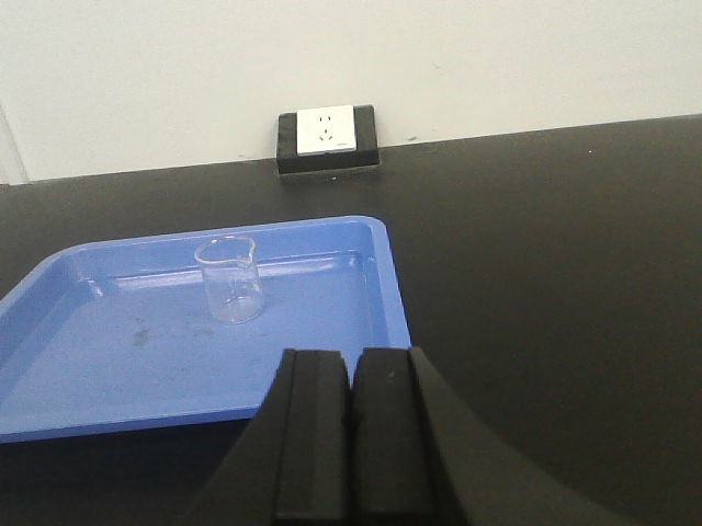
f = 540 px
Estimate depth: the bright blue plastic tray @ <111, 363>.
421 mm
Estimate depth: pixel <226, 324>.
451 mm
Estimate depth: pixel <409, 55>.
815 mm
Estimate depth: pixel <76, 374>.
412 mm
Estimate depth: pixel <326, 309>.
466 mm
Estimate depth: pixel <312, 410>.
93 mm
